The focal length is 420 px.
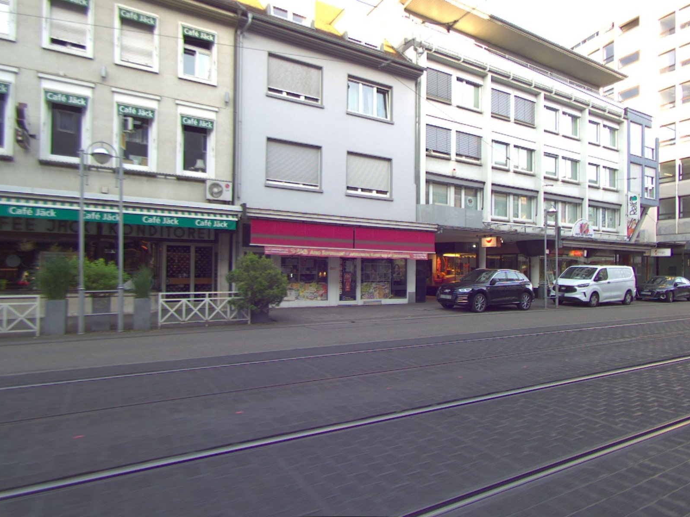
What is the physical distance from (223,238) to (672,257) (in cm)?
4030

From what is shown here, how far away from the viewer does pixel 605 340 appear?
332 inches

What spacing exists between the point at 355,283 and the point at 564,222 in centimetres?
1627

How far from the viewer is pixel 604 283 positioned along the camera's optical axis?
2068 cm

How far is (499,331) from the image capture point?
9.81 metres

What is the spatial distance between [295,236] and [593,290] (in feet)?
47.9

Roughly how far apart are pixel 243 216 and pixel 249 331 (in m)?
6.53

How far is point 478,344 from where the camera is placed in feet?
26.1

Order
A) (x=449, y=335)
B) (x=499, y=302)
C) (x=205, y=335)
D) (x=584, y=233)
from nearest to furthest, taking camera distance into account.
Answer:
(x=449, y=335) < (x=205, y=335) < (x=499, y=302) < (x=584, y=233)

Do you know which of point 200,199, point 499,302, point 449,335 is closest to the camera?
point 449,335

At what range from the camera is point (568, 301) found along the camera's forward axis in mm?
20786

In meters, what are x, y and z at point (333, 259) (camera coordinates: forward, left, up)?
(17.89, 0.51, -0.04)

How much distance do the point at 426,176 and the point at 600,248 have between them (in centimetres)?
1487

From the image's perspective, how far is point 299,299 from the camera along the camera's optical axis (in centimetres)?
1710

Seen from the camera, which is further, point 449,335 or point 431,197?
point 431,197

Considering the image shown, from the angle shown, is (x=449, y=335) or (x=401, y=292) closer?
(x=449, y=335)

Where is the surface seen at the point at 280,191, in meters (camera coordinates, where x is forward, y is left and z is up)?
(16.78, 2.52, 2.55)

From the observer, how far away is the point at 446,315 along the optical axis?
1428 centimetres

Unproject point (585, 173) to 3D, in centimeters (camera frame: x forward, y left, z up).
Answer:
(2809, -1596, 539)

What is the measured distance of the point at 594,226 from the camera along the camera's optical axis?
28.3 meters

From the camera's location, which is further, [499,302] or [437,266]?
[437,266]

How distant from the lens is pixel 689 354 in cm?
715

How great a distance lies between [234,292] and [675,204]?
41050mm
